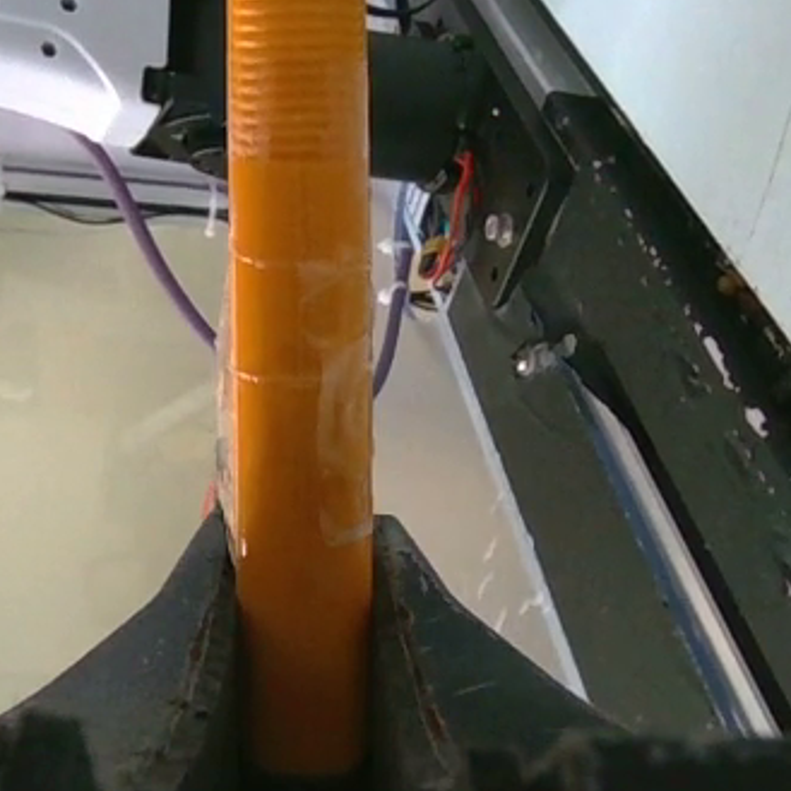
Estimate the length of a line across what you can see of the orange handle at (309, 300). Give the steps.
Real span ~ 1.4 cm
Opposite edges: (229, 300), (371, 300)
Apparent span = 371 - 229 = 142 px
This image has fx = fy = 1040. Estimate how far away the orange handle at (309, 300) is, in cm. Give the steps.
Depth = focal length * real span / apparent span = 1040 * 1.4 / 142 = 10.3 cm
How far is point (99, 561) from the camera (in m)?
1.514
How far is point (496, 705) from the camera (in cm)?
7.8
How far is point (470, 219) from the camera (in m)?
0.444
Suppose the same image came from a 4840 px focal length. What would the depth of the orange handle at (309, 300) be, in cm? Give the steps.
Depth = focal length * real span / apparent span = 4840 * 1.4 / 142 = 47.7 cm
